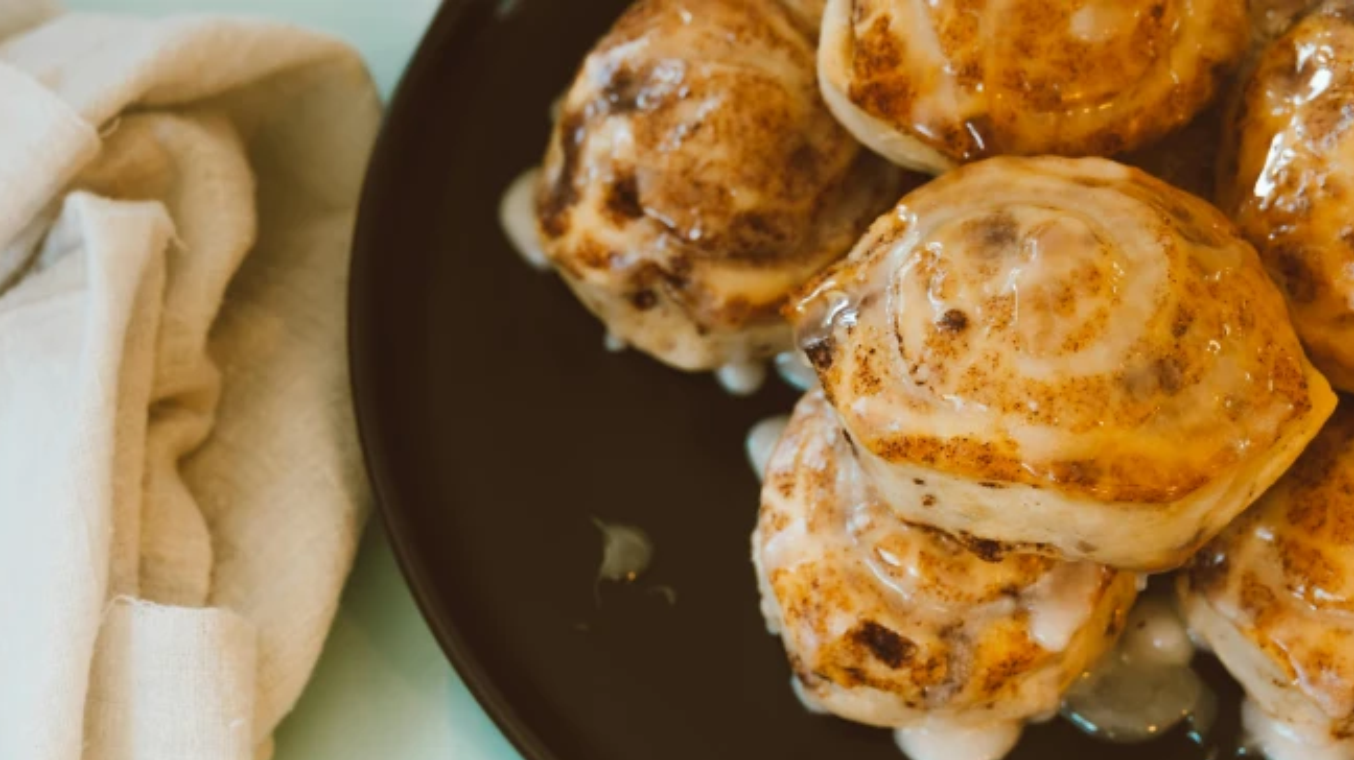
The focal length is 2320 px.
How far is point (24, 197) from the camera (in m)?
0.426
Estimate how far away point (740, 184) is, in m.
0.421
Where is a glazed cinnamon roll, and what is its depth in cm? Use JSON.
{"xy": [1064, 360], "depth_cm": 35.5}
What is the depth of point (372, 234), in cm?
45.2
